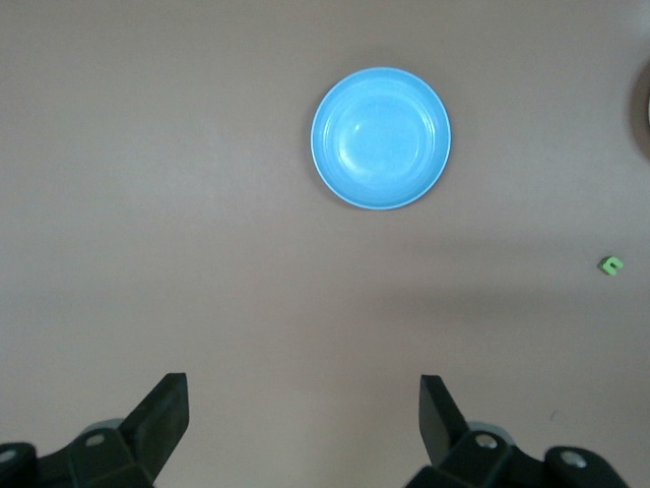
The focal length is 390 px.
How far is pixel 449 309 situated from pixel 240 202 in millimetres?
363

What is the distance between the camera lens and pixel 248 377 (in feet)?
2.084

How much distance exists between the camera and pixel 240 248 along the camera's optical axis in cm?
61.3

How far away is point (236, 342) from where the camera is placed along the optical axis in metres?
0.629

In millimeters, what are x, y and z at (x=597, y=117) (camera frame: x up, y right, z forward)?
(192, 396, 573)

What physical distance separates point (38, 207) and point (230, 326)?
1.168 ft

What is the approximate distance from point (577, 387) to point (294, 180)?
1.811 ft

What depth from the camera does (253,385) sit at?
0.636m

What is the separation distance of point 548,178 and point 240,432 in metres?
0.630

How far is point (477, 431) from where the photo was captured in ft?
0.364

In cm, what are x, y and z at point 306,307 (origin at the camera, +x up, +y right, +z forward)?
(-9.3, -3.5, 61.9)

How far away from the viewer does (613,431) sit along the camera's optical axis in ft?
2.046

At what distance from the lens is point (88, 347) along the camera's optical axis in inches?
25.14

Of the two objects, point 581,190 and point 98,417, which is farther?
point 98,417

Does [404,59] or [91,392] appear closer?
[404,59]

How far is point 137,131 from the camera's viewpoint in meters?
0.598

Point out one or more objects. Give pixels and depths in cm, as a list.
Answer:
- blue plate (381,138): 58.3 cm
